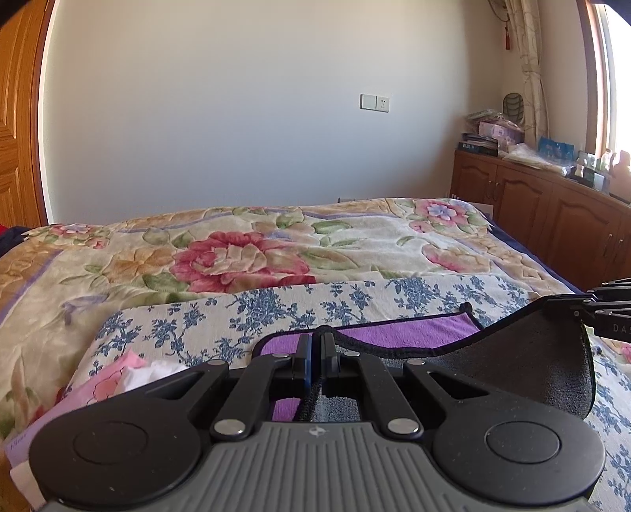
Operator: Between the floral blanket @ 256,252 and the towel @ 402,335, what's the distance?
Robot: about 35.3 centimetres
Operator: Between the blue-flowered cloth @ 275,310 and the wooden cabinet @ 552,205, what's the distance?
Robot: about 130.4 centimetres
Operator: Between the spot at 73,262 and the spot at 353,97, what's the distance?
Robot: about 145.4 centimetres
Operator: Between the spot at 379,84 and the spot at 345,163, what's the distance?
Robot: about 50.0 centimetres
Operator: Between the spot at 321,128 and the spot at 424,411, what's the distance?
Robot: about 154.4 centimetres
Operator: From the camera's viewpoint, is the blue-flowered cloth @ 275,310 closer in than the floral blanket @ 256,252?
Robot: yes
